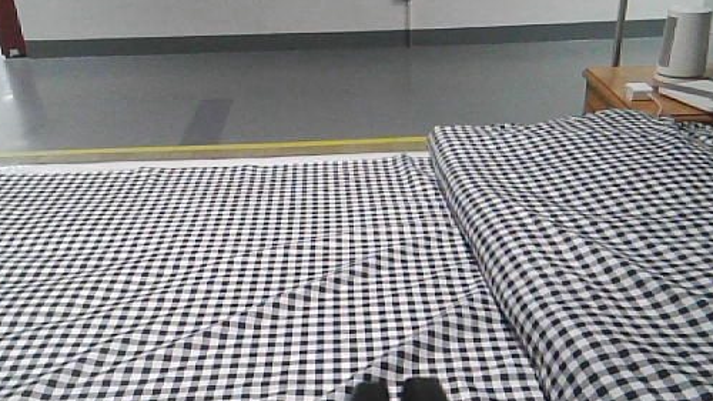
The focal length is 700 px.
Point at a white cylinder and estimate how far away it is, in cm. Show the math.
Position in the image: (686, 39)
Opposite edges: (680, 76), (688, 9)
Apparent size = √((688 - 680)² + (76 - 9)²) = 67 px
Actual size ≈ 17.3 cm
Depth = focal length · actual size / apparent size = 700 · 17.3 / 67 = 180.7 cm
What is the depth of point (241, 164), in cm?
147.4
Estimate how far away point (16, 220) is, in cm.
126.3
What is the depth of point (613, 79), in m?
2.012
